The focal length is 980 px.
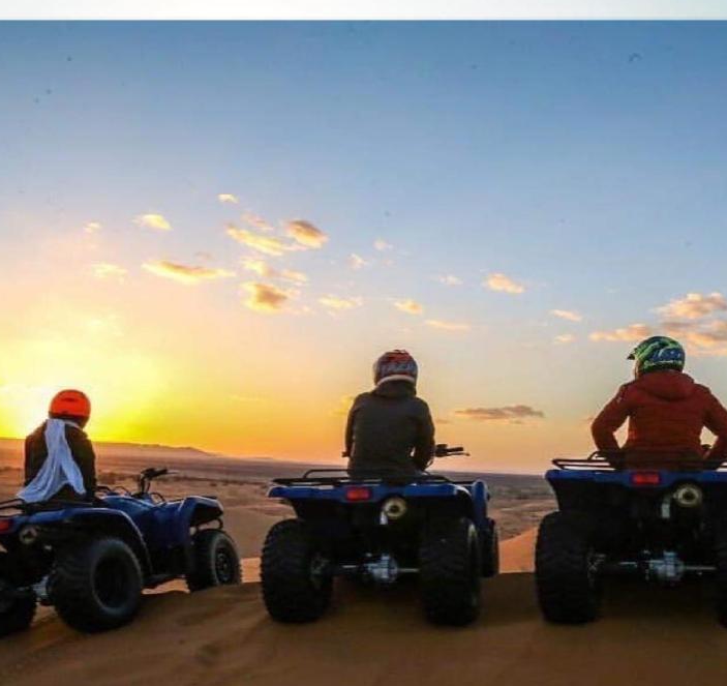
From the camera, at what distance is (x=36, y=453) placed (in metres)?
8.31

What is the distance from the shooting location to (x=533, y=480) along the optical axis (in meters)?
74.0

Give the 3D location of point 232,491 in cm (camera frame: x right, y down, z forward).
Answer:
(-514, 583, 3817)

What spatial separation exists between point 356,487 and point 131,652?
1.95 meters

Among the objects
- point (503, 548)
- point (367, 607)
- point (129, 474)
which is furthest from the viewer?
point (129, 474)

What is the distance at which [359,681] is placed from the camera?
5.67 meters

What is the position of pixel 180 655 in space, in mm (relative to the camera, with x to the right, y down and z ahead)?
(-1237, 2113, 6574)

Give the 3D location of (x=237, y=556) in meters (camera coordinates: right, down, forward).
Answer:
(-1.31, 2.22, 10.15)

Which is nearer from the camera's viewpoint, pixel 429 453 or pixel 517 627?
pixel 517 627

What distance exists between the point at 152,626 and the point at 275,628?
1209mm

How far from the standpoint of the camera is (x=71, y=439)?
8.23 metres

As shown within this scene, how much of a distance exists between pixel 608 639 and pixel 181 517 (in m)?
4.46

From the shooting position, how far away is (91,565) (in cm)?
746

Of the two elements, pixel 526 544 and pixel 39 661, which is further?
pixel 526 544

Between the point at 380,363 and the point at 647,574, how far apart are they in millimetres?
2690

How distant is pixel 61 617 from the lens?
7.57 m

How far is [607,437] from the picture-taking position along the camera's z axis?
7.64 metres

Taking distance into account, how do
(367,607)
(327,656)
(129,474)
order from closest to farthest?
1. (327,656)
2. (367,607)
3. (129,474)

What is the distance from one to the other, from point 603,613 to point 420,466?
199 centimetres

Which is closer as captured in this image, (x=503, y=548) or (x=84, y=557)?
(x=84, y=557)

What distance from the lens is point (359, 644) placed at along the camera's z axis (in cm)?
646

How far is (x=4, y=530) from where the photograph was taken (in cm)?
767

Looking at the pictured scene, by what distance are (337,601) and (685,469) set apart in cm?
284
